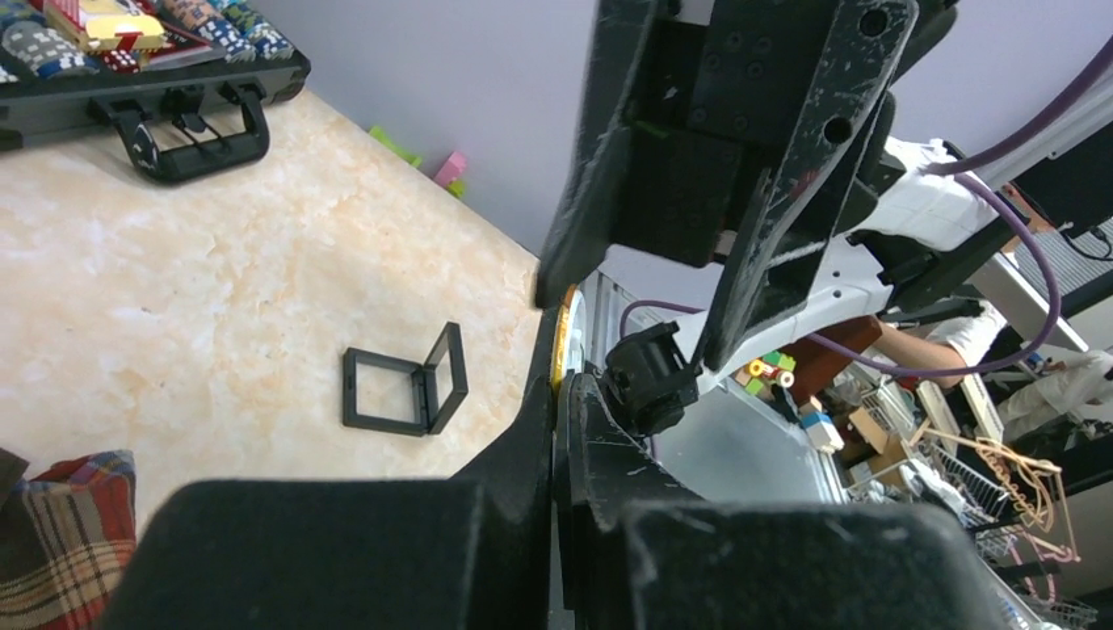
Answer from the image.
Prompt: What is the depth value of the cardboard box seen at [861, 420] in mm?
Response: 3025

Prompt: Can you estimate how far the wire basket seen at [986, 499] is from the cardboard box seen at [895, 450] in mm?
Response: 458

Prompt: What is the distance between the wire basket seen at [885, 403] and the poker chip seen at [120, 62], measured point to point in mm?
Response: 3372

